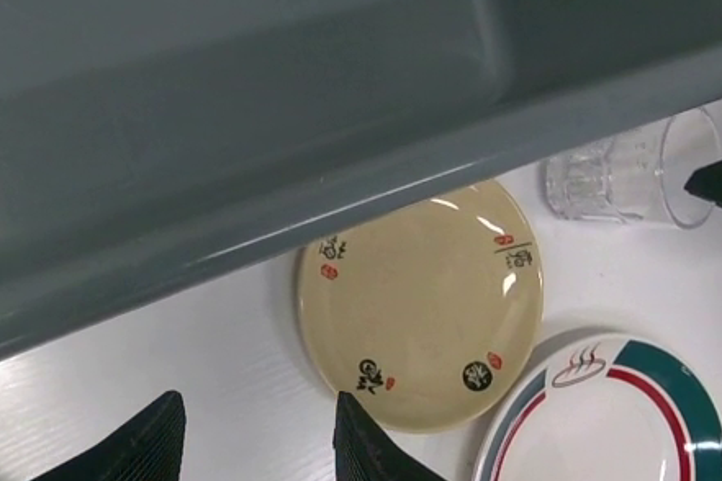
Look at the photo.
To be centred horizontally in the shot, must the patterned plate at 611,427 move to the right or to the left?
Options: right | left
left
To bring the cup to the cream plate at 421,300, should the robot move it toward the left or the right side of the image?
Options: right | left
left
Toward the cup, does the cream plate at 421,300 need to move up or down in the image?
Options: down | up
up
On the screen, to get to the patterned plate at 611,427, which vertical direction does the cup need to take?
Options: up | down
down
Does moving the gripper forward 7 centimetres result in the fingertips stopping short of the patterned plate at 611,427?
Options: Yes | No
Yes
